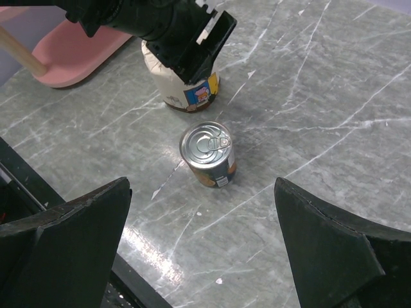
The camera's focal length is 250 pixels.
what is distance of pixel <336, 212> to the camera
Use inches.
3.6 inches
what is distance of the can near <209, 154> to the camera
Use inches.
13.6 inches
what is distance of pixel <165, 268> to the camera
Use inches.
15.7 inches
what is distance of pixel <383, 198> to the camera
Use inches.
15.3 inches
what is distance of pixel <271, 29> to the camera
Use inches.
21.6 inches
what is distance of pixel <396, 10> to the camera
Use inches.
20.4 inches
